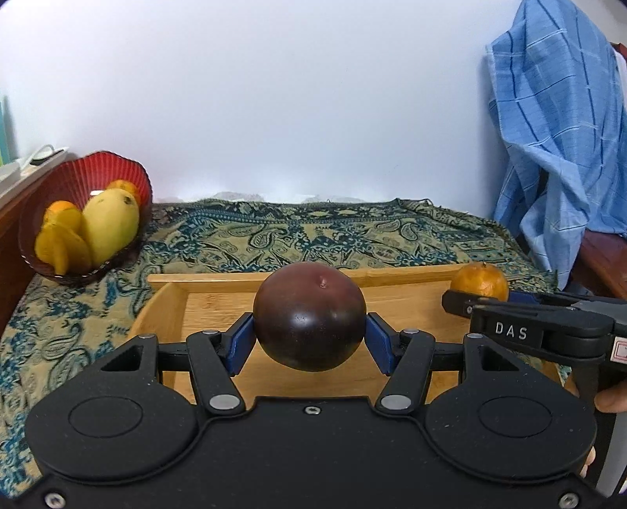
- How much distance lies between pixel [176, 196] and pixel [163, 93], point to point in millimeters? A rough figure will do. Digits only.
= 207
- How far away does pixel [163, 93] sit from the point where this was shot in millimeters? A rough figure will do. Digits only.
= 420
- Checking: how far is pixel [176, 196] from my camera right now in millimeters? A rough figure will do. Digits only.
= 532
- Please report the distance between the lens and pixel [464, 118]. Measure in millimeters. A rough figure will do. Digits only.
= 537
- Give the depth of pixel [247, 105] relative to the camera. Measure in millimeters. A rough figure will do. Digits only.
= 466
